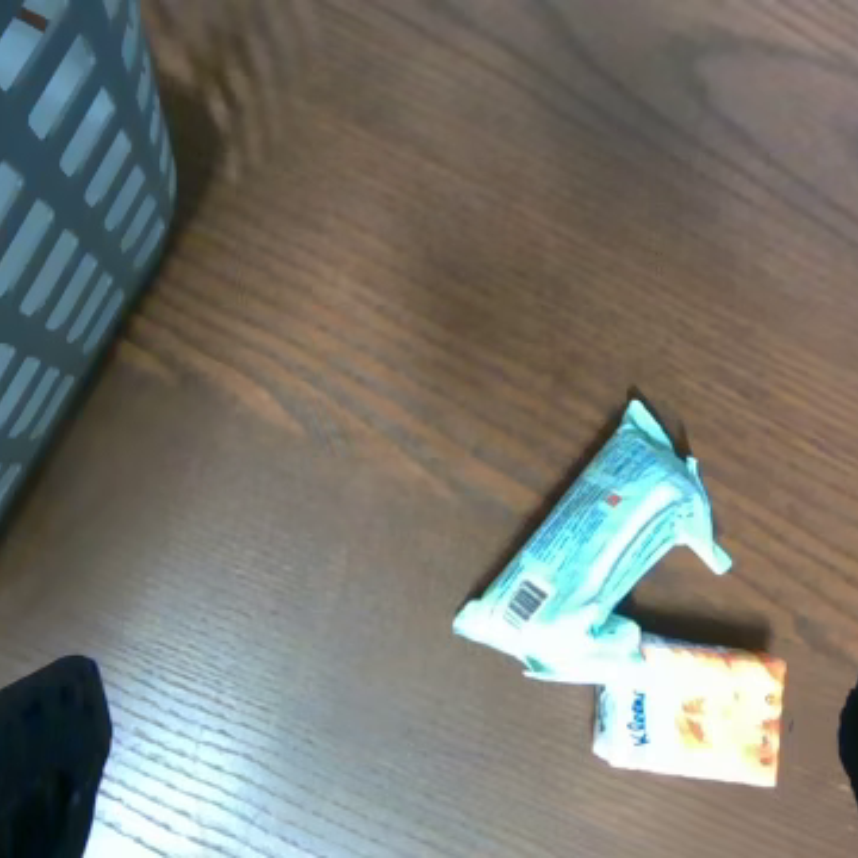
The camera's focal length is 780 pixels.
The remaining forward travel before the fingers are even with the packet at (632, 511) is 198 mm.
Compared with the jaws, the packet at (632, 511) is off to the right.
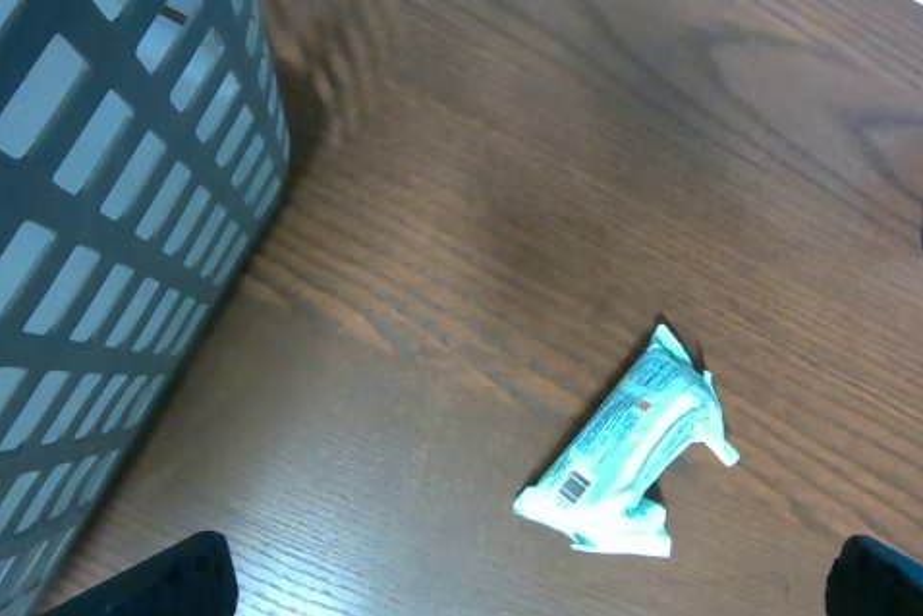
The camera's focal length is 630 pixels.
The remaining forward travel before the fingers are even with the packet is 198 mm.
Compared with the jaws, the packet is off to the right.
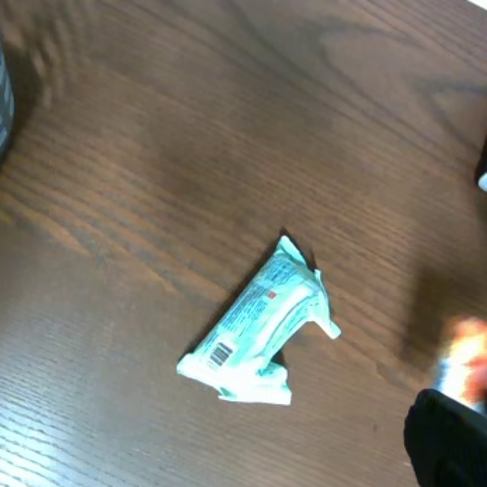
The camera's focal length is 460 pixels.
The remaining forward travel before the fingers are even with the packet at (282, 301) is 198 mm.
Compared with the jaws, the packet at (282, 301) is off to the right.
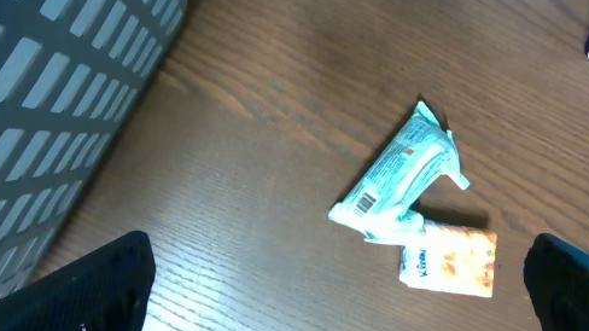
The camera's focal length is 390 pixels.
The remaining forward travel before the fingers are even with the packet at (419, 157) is 197 mm.
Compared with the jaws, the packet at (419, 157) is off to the right.
